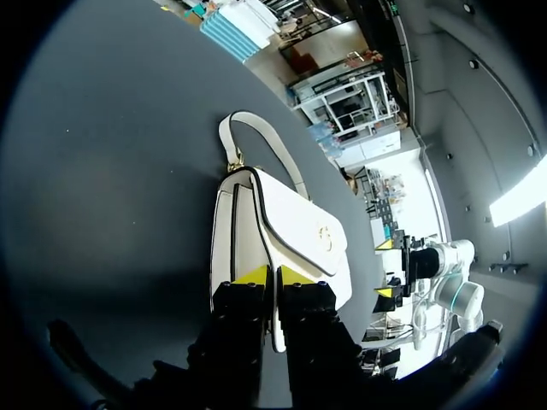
Q: Tell me how far into the scene pixel column 406, row 102 sits, measured from the camera.
(a) 1.66 metres
(b) 3.39 metres
A: (b)
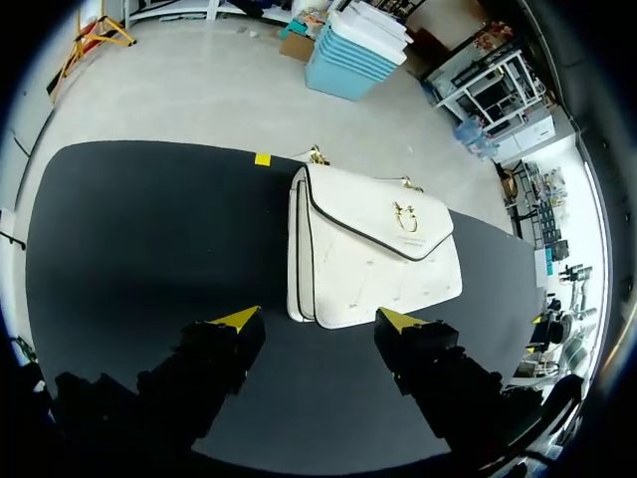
Q: Tell me how far into the scene pixel column 327, row 174 sits, measured from the camera.
(a) 0.17 metres
(b) 0.30 metres
(c) 0.51 metres
A: (a)
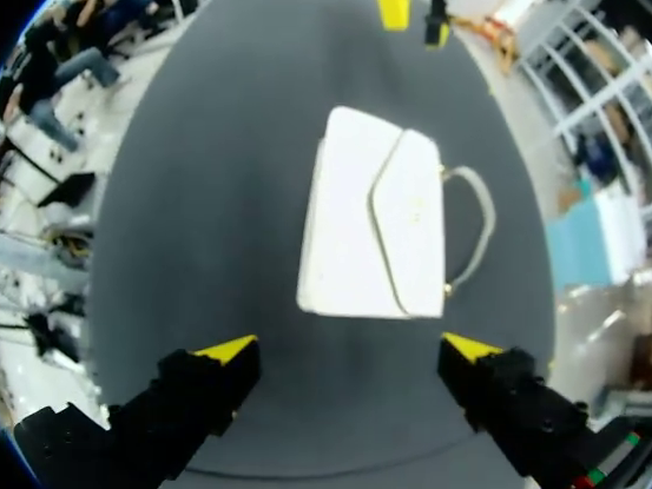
Q: Tell me how far into the scene pixel column 469, row 117 sits, measured from the camera.
(a) 0.22 metres
(b) 0.35 metres
A: (b)
